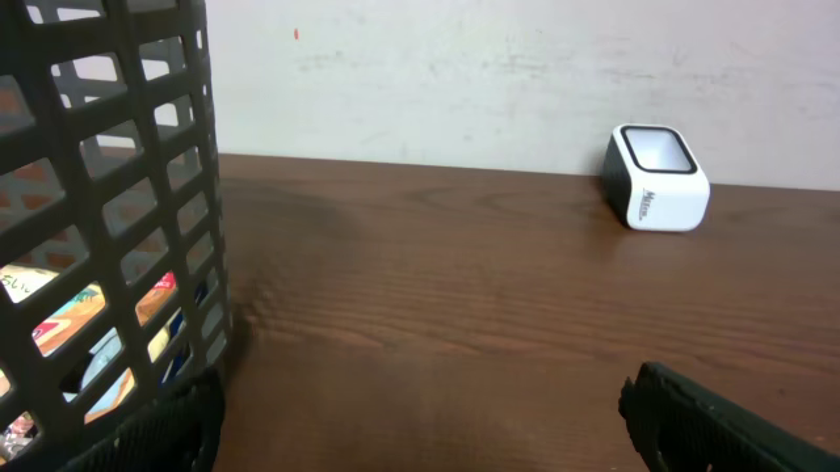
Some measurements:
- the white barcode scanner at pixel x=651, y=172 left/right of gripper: Right
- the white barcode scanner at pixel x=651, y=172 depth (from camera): 45cm
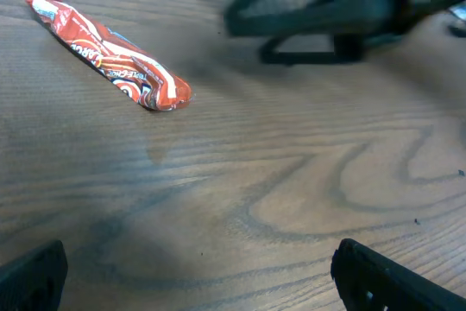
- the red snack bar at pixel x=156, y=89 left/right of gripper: Left
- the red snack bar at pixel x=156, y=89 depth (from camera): 22cm
